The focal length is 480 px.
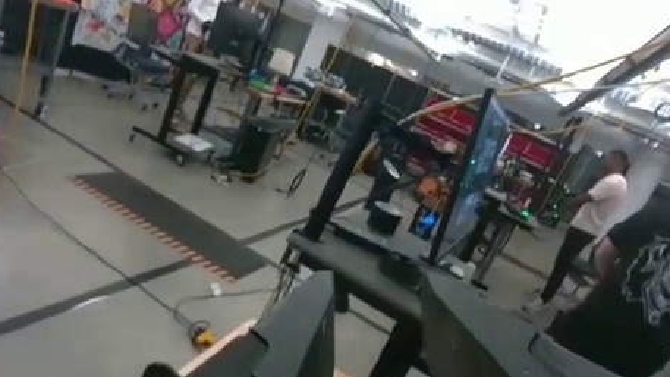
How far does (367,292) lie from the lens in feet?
3.783

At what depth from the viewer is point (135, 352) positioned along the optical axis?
1997 mm

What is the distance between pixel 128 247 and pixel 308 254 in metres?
1.926

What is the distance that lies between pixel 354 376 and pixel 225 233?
1441mm

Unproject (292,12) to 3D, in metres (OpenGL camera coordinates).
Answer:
(-0.473, 1.949, -5.355)

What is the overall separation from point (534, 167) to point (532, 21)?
1461mm

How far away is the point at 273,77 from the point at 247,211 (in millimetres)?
1898

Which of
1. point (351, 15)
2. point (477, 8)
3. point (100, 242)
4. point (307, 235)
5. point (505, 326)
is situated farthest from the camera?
point (351, 15)

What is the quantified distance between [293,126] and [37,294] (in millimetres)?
3322

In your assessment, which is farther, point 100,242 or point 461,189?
point 100,242

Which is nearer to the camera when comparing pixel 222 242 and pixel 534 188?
pixel 222 242

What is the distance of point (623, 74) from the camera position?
412.4cm

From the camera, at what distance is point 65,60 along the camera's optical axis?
530.4 cm

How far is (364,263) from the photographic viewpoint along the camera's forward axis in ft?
4.123

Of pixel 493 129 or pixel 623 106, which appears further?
pixel 623 106

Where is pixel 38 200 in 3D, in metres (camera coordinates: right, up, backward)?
(-1.772, -0.071, -2.827)

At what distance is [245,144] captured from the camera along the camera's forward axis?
4656 mm

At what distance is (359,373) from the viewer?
2560 mm

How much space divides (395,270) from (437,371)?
3.901ft

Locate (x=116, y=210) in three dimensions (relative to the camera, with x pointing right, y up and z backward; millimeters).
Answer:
(-1432, -146, -3103)

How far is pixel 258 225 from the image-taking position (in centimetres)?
380.8

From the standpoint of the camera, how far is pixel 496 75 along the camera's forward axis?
4973mm

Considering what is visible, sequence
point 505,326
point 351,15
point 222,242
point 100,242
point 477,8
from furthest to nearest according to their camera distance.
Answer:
1. point 351,15
2. point 477,8
3. point 222,242
4. point 100,242
5. point 505,326
